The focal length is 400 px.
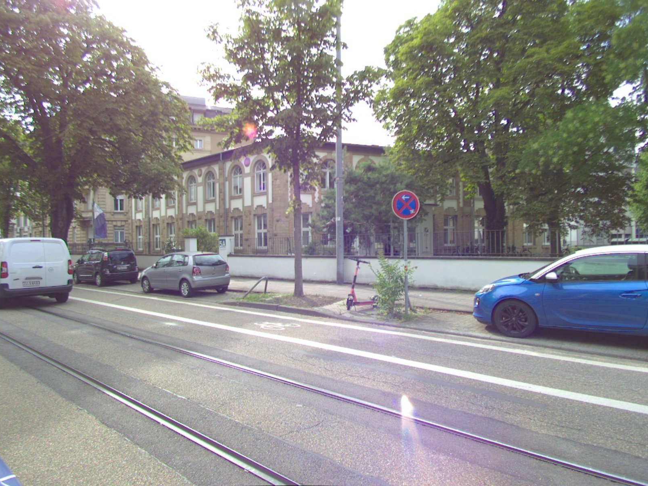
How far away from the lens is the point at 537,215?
1813 centimetres

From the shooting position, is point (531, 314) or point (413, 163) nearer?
point (531, 314)

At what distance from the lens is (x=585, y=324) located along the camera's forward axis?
635 centimetres

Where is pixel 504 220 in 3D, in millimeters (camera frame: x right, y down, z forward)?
(9505, -1146, 22184)

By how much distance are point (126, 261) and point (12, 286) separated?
8.43m

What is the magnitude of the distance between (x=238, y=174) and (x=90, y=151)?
10.5 metres

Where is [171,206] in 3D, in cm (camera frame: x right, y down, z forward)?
(-1299, -299, 3342)

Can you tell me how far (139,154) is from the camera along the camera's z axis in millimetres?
22234

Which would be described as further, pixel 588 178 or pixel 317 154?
pixel 588 178

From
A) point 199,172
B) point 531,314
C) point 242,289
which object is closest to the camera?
point 531,314

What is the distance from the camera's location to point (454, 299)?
35.0ft

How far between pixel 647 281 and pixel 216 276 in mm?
10695

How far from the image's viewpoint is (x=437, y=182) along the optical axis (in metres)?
20.4

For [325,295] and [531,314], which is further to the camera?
[325,295]

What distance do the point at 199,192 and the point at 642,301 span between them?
2874 centimetres

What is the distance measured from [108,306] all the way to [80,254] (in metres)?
1.52

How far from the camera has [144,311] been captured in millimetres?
9561

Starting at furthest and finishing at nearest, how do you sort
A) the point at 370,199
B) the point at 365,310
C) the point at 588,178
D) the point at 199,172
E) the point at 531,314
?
the point at 199,172 > the point at 370,199 > the point at 588,178 > the point at 365,310 > the point at 531,314

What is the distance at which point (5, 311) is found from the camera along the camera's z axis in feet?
29.8

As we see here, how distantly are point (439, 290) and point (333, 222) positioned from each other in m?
6.65

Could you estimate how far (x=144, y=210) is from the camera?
35.8 meters

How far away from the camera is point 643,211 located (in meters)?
44.2

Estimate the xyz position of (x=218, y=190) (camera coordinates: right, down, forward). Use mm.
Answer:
(-7709, -3734, 29004)
